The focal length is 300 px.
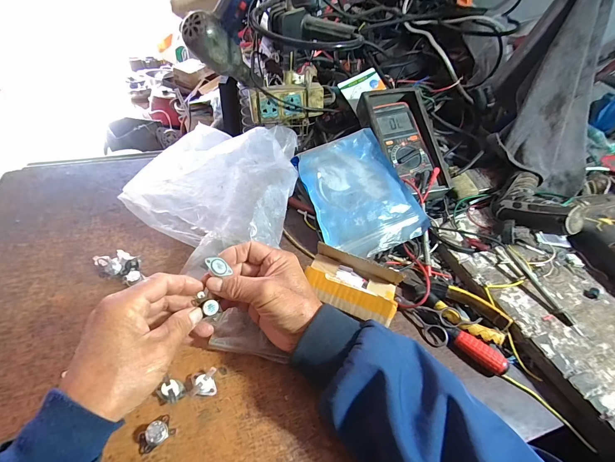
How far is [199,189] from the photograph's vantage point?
0.389 metres

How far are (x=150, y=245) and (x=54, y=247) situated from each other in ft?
0.418

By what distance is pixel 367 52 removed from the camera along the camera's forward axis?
0.689 metres

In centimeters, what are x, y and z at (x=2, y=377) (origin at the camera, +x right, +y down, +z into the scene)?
(-31.0, 14.8, 30.6)

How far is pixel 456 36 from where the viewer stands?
77.4 centimetres

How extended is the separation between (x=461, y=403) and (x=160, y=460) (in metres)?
0.268

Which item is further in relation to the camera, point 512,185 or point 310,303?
point 512,185

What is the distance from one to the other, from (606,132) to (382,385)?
3.040 feet

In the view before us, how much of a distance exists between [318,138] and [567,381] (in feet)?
1.826

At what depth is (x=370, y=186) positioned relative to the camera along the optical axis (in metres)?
0.488

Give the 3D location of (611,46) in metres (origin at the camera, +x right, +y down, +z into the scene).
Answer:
(0.799, -0.484, 0.792)

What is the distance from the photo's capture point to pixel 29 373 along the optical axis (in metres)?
0.310

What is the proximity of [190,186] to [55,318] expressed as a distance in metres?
0.218

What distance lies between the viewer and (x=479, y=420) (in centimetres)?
24.7

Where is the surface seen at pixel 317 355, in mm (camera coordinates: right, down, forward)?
(9, 114, 278)

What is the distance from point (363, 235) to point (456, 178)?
0.822ft

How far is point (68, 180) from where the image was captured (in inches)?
20.74

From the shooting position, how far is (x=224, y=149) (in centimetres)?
44.5

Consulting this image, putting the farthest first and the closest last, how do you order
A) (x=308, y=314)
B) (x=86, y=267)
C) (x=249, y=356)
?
(x=86, y=267) > (x=249, y=356) > (x=308, y=314)

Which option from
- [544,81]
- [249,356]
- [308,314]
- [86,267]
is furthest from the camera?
[544,81]

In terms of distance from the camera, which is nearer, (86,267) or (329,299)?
(329,299)

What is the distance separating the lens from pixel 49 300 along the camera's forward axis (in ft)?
1.209

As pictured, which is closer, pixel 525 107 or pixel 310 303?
pixel 310 303
